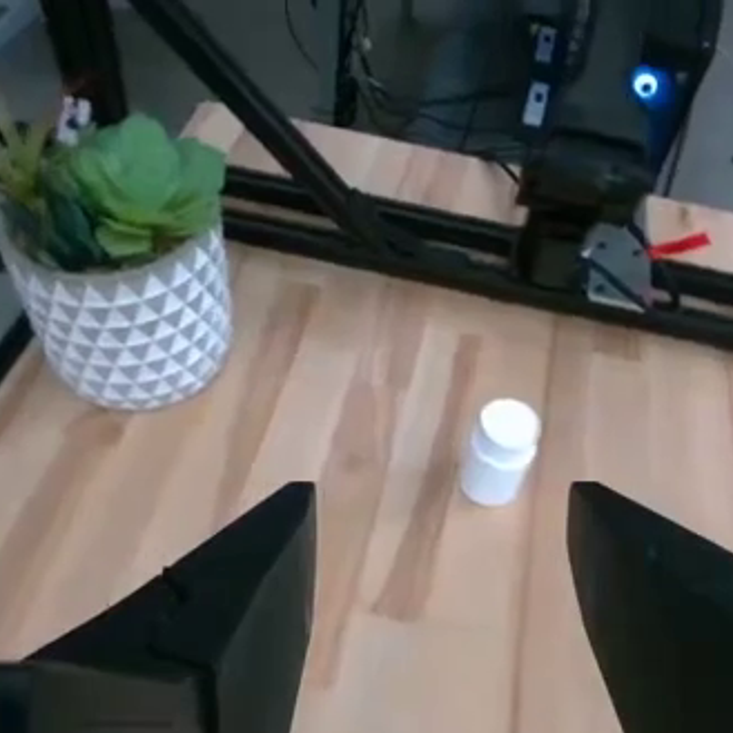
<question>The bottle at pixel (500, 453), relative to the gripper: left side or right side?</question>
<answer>right</answer>
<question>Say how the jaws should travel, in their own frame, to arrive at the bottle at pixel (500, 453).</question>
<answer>5.3 cm to the right, 12.3 cm down, 29.6 cm forward</answer>
